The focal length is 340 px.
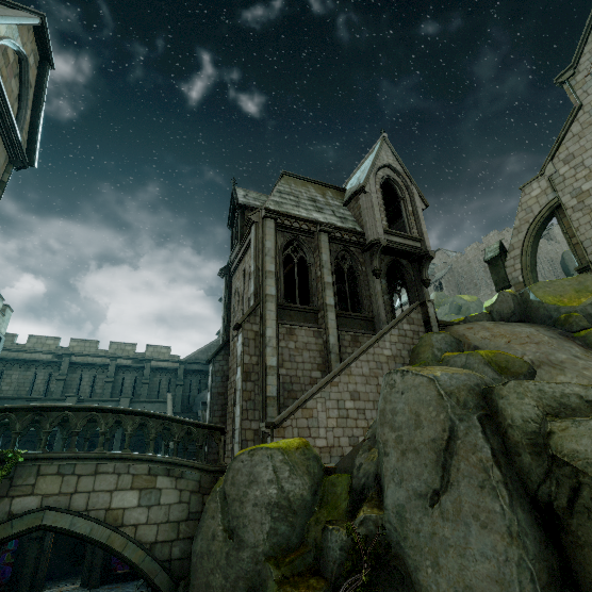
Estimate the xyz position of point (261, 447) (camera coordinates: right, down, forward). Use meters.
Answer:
(-0.88, 3.79, 8.51)

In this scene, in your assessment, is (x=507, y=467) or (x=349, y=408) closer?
(x=507, y=467)

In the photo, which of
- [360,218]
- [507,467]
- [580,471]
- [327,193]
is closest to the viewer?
[580,471]

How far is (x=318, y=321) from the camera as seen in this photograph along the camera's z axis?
58.1ft

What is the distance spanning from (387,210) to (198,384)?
22539 mm

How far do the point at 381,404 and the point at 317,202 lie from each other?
1699 centimetres

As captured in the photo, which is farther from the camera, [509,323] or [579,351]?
[509,323]

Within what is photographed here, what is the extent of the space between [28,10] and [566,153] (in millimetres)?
27426

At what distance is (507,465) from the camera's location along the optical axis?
588cm

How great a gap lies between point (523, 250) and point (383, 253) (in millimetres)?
8284

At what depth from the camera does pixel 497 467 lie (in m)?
5.81

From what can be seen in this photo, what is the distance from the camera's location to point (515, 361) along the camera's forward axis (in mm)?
12354

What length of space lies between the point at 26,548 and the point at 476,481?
2598 centimetres

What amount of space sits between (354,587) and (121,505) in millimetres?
6258

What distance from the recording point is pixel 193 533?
9286 millimetres

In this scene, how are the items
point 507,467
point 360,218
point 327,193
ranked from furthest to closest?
point 327,193
point 360,218
point 507,467

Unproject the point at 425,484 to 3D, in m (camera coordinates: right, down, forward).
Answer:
(2.45, 3.58, 6.54)

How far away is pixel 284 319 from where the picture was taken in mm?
16929

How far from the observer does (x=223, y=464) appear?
402 inches

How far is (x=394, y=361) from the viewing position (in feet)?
50.1

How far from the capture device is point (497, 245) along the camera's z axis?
22.7 metres

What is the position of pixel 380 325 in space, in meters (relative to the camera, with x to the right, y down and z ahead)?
(4.63, 1.59, 18.90)

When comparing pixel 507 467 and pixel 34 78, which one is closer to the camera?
pixel 507 467
